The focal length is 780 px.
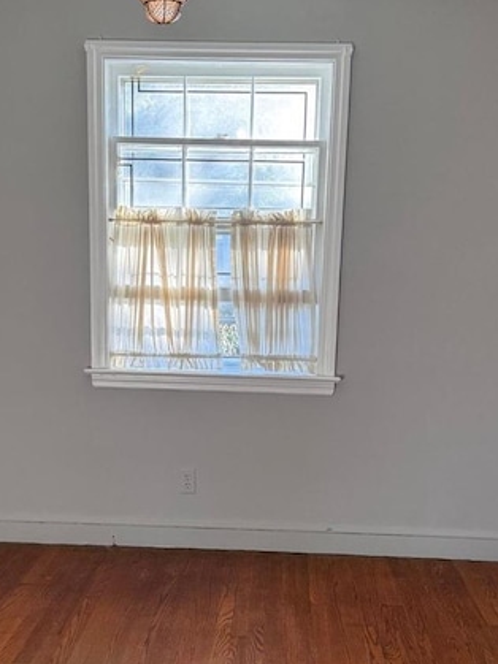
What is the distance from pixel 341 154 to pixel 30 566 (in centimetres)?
229

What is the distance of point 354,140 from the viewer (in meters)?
3.50

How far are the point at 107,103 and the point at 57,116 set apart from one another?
0.22 m

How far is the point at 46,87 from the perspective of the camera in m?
3.52

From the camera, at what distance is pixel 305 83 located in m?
3.58

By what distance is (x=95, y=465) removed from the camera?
3.65 meters

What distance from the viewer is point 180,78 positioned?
3.58 metres

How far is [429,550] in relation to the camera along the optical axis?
3629 mm

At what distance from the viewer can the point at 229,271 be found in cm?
357

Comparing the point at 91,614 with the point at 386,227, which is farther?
the point at 386,227

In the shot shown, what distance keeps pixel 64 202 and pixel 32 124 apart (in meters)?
0.35

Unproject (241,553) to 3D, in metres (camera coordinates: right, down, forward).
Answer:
(-0.03, 1.06, 3.59)

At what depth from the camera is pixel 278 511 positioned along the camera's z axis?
3.65m

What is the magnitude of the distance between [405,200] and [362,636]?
1865 mm

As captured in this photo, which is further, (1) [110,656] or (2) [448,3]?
(2) [448,3]

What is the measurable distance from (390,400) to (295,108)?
137 centimetres

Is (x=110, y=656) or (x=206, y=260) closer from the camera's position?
(x=110, y=656)

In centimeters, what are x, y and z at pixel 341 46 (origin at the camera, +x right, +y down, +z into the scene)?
(39, -118, 347)

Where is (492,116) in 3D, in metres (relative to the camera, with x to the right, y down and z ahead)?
(1.03, -0.90, 3.49)

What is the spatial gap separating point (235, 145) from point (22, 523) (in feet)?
6.67

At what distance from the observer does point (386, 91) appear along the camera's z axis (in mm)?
3495
